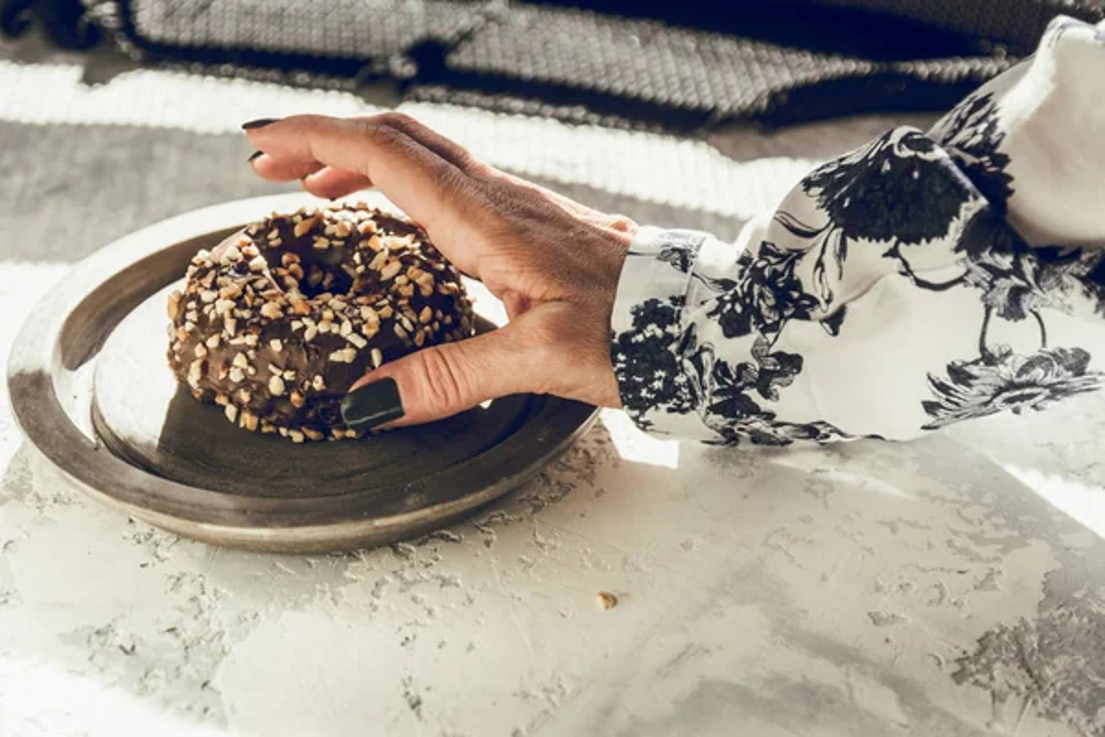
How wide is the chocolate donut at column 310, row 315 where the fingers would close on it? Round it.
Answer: Close to 3 in.
